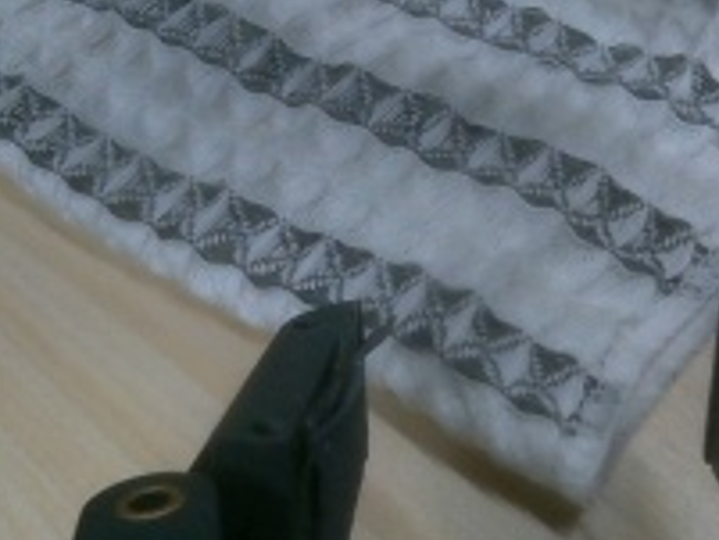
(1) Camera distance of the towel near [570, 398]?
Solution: roughly 12.4 centimetres
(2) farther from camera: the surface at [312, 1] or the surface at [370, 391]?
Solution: the surface at [312, 1]
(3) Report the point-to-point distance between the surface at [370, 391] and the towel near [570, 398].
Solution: roughly 3.5 centimetres
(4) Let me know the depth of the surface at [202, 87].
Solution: roughly 17.0 centimetres
